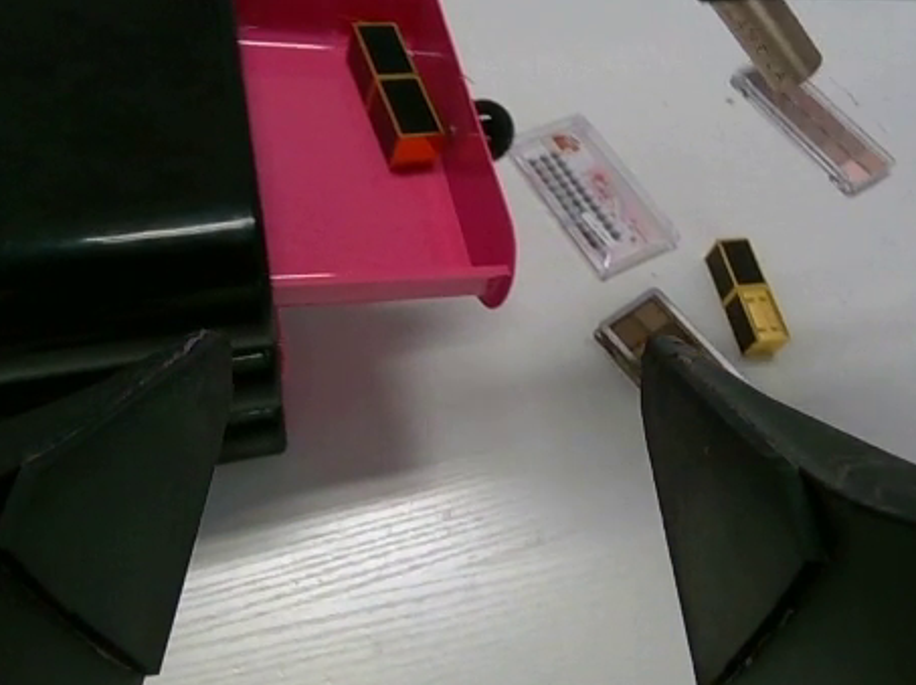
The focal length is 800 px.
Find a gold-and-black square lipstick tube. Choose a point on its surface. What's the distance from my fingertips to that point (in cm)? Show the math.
Where the fingertips would meet: pixel (431, 351), depth ≈ 14.9 cm
Gold-and-black square lipstick tube: pixel (747, 296), depth ≈ 48.3 cm
Forward = object depth − fingertip depth = 48.3 − 14.9 = 33.4 cm
Right of the fingertips ≈ 18.1 cm
Down from the fingertips ≈ 0.4 cm
Straight-line distance = √(forward² + right² + down²) = √(33.4² + 18.1² + 0.4²) = 38.0 cm
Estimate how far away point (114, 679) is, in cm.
10.2
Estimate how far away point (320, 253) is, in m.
0.322
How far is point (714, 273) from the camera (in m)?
0.512
